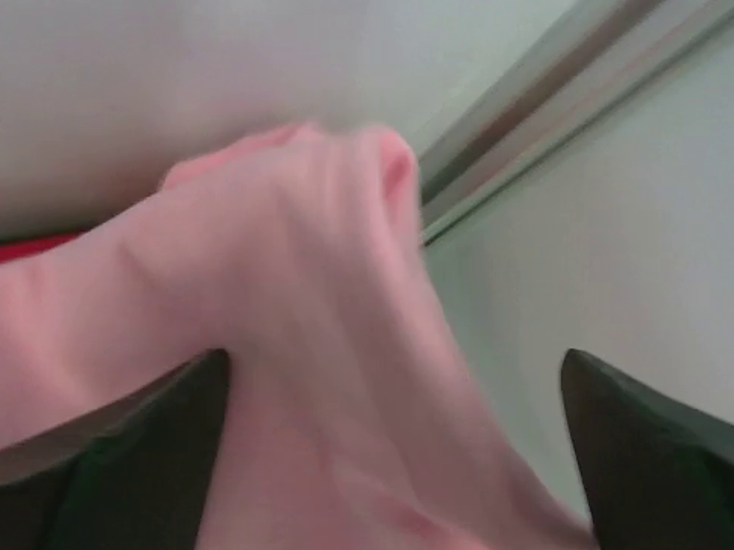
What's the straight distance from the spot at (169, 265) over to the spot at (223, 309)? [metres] Approximately 0.016 metres
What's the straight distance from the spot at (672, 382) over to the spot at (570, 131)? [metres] Approximately 0.096 metres
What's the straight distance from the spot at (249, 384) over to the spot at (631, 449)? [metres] Approximately 0.089 metres
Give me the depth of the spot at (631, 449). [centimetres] Approximately 10.3 centimetres
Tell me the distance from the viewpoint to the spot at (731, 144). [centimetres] Approximately 16.9 centimetres
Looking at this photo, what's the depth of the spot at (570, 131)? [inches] Approximately 8.3 inches
